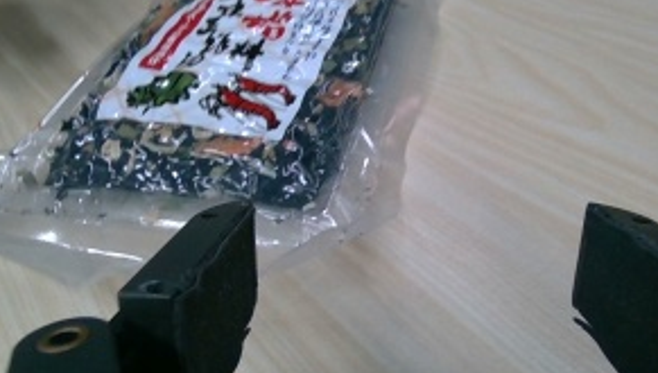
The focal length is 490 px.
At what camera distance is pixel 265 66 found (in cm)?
23.7

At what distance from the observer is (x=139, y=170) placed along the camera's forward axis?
0.702ft

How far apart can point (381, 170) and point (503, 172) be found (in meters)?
0.049

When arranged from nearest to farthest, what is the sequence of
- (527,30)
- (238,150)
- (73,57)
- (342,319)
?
1. (342,319)
2. (238,150)
3. (527,30)
4. (73,57)

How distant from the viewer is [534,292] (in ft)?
0.511

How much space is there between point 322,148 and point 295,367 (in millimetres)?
86

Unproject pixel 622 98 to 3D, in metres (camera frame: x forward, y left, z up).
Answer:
(0.199, -0.125, 0.038)

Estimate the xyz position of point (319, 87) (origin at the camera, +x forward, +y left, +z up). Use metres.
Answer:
(0.223, 0.004, 0.045)

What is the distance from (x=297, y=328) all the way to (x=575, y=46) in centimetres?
18.2

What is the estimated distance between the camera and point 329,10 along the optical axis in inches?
10.13

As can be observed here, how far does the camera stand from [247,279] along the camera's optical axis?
0.096 metres

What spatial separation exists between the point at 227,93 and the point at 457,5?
0.133 m

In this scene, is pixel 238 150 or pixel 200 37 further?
pixel 200 37

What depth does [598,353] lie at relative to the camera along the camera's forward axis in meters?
0.140

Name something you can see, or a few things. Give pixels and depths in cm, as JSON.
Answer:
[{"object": "bag", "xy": [229, 82], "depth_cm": 23.4}]

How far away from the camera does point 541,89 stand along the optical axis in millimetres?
213

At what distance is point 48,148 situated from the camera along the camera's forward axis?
9.32 inches

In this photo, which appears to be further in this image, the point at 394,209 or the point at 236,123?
the point at 236,123
